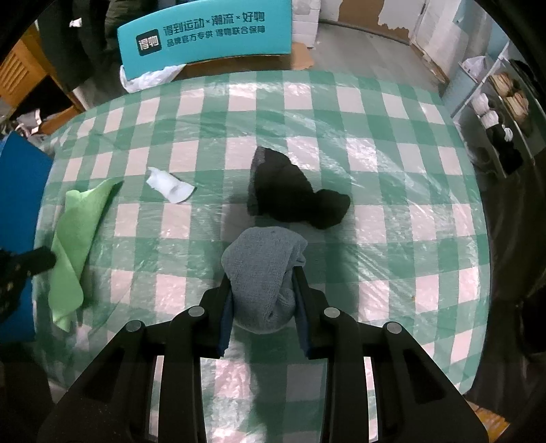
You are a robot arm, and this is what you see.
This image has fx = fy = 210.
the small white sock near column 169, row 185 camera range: 18.0 cm.
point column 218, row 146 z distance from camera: 19.8 cm.
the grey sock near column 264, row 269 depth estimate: 9.5 cm.
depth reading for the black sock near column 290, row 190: 15.0 cm.
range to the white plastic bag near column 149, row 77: 30.8 cm.
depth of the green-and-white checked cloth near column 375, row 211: 17.5 cm.
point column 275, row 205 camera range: 15.2 cm.
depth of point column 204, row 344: 6.1 cm.
